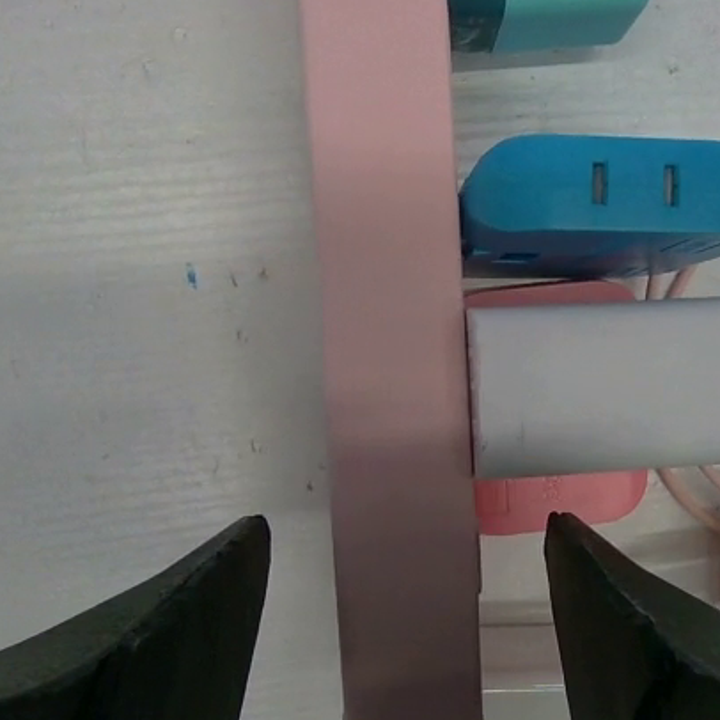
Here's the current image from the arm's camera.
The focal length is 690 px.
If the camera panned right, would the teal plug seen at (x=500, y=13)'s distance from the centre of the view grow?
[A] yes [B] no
[B]
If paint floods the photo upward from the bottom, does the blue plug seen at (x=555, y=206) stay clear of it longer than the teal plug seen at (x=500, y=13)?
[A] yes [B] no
[B]
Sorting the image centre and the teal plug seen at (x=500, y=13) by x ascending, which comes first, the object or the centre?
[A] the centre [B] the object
[A]
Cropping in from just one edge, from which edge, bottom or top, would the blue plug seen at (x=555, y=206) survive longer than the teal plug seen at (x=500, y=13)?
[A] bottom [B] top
[B]
